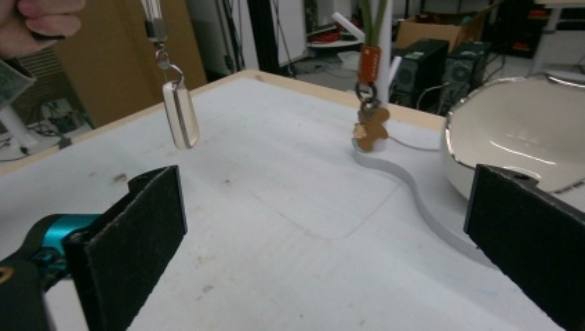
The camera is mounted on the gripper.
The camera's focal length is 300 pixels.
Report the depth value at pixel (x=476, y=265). Estimated at 24.2 cm.
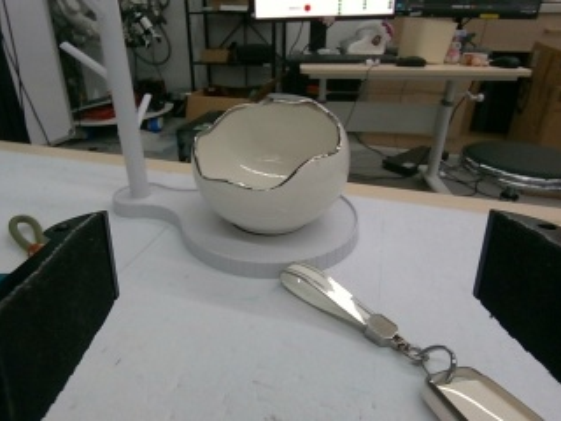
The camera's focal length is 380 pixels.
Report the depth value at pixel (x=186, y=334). Estimated at 24.6 cm.
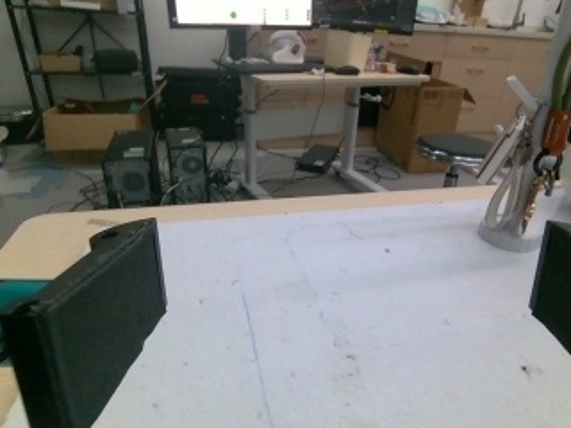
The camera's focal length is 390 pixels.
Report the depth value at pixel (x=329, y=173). Estimated at 230.7 cm.
